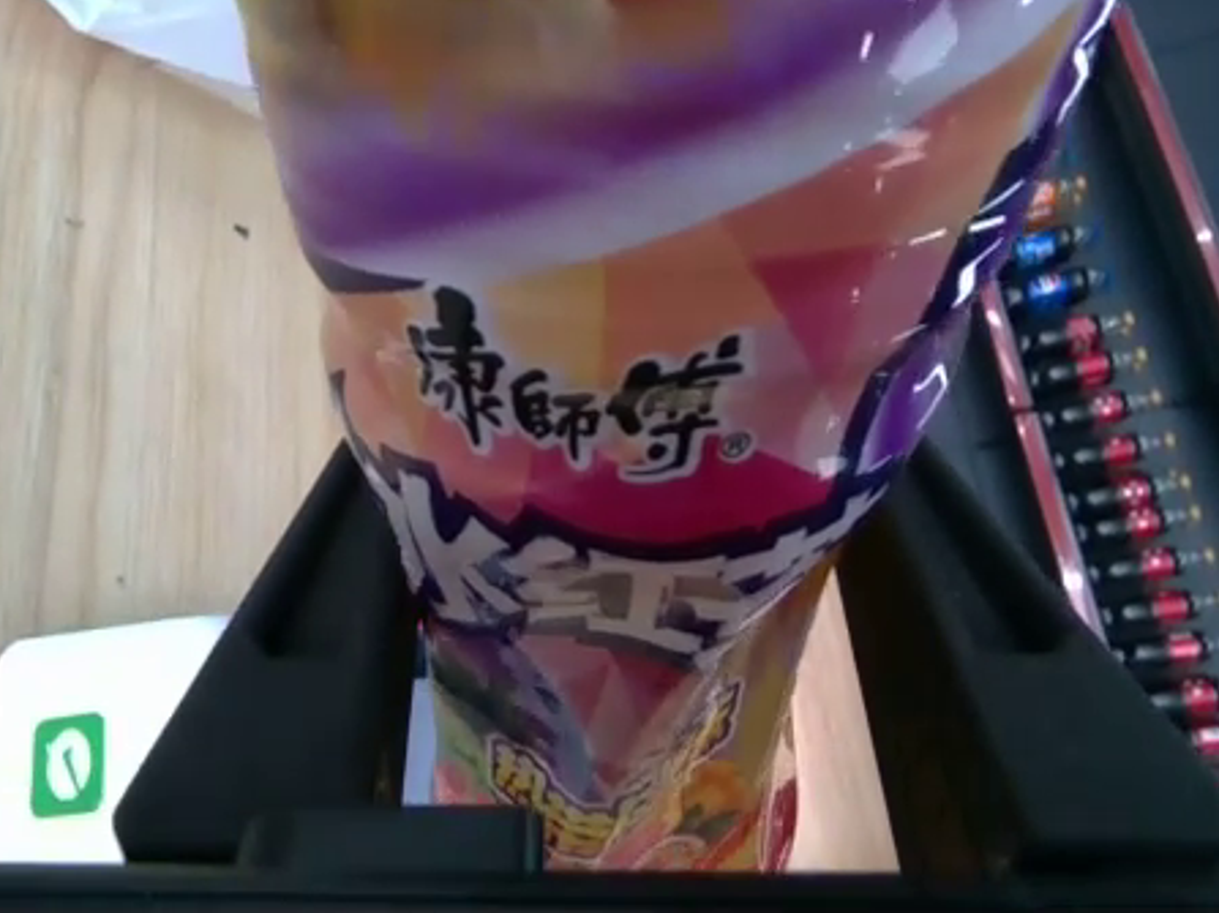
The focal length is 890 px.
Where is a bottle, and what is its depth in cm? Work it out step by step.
Location: (1089, 328)
Edge pixels: (1022, 349), (1133, 321)
Size in the image = sqrt((1133 - 1022)^2 + (349 - 321)^2) = 114 px
True size ≈ 26.9 cm
Distance from the camera = focal length * true size / size in the image = 890 * 26.9 / 114 = 210.0 cm
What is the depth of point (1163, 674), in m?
1.960
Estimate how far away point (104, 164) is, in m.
0.247
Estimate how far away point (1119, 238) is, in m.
2.247
